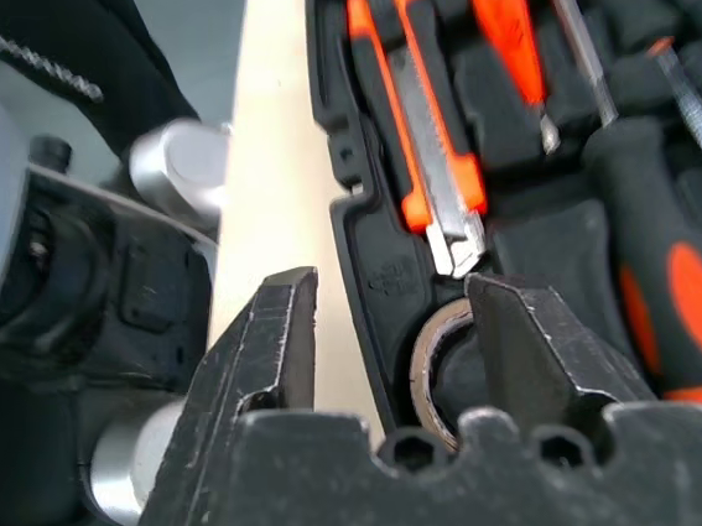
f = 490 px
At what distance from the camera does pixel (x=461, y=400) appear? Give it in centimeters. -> Roughly 13.3 centimeters from the viewpoint.
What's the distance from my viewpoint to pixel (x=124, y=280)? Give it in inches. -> Roughly 12.3 inches.
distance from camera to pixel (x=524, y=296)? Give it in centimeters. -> Somewhere near 8.4 centimeters.
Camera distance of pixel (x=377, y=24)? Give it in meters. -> Looks like 0.186 meters.
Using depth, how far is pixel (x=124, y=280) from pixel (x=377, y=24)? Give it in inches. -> approx 8.7 inches
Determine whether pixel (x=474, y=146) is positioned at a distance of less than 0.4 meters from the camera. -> yes
